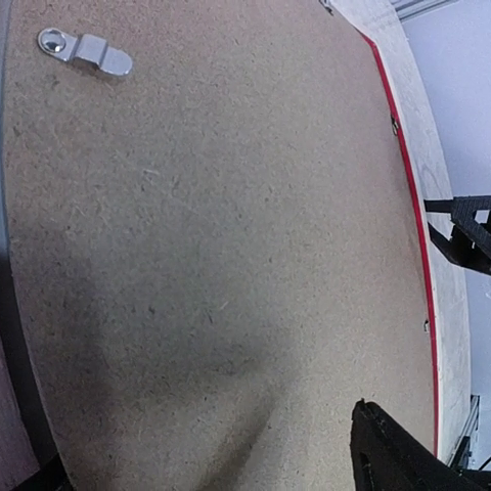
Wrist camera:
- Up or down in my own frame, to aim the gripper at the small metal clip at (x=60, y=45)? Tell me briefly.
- It's up in the gripper's frame.
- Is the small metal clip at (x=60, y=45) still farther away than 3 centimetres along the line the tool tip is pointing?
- Yes.
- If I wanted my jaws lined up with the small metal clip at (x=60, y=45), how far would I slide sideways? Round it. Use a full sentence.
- Relative to the jaws, the side-to-side position of the small metal clip at (x=60, y=45) is 2 inches left.
